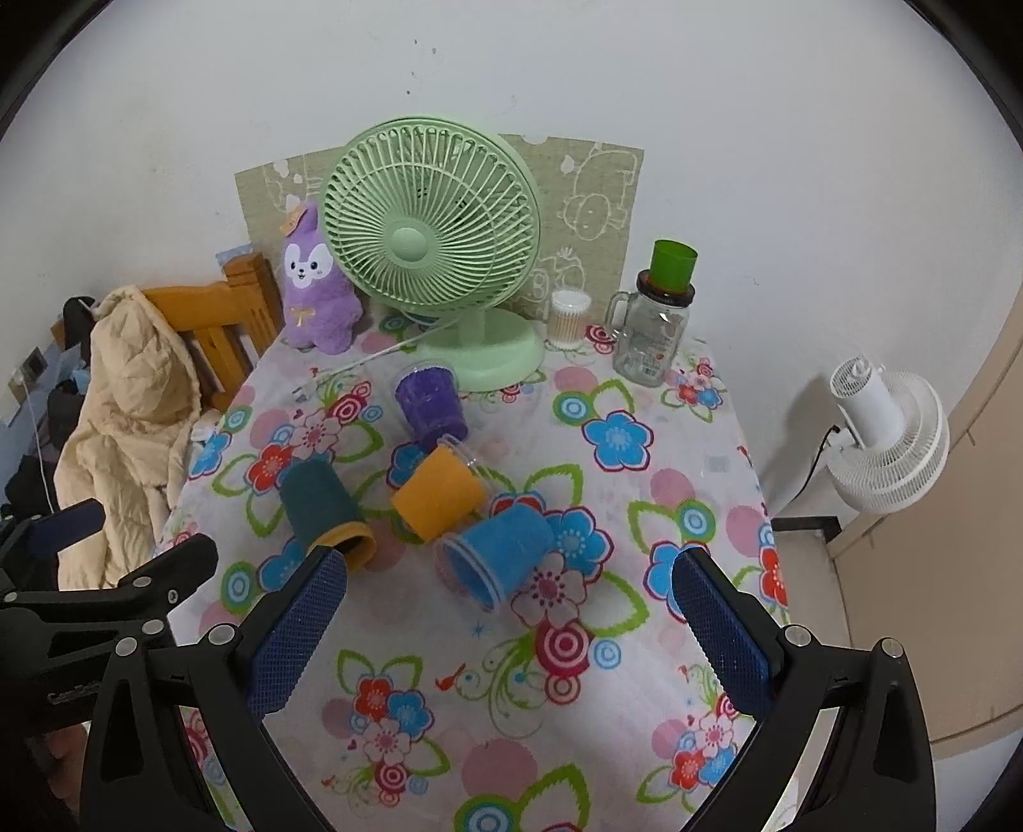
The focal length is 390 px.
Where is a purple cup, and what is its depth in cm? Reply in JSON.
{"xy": [428, 388], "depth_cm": 40.8}
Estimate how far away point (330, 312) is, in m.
0.500
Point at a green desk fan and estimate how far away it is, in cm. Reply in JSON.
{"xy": [431, 212], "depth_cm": 28.2}
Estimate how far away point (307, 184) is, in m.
0.436
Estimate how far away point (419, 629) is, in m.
0.306
